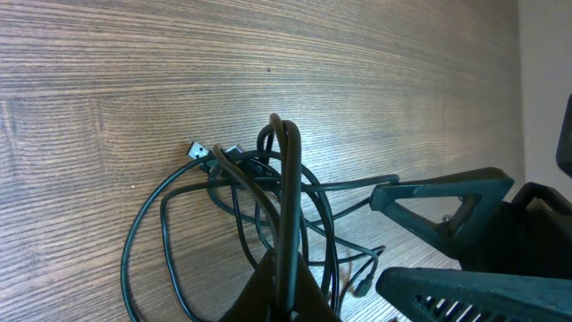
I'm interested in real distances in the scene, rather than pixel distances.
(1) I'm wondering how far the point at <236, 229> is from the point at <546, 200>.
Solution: 19.4 centimetres
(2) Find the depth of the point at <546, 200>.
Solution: 16.4 centimetres
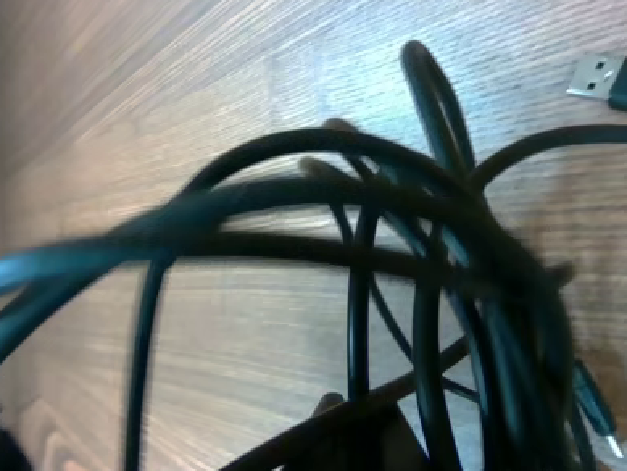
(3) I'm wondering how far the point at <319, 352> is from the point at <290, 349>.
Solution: 2.3 centimetres
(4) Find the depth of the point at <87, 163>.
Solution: 47.6 centimetres
